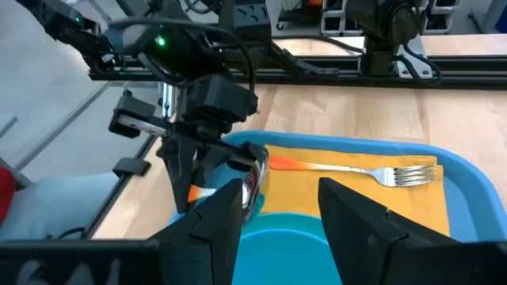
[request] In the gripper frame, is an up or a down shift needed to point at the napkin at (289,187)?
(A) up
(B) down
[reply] (B) down
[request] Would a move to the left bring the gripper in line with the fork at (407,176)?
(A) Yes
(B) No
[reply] (B) No
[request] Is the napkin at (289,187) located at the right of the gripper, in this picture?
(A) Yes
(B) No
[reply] (A) Yes
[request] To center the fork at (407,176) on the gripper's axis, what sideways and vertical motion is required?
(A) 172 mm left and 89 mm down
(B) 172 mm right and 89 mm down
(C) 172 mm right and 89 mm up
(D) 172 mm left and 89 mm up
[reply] (B) 172 mm right and 89 mm down
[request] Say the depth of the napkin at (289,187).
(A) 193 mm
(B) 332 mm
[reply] (B) 332 mm
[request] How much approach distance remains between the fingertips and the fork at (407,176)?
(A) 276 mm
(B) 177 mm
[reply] (B) 177 mm
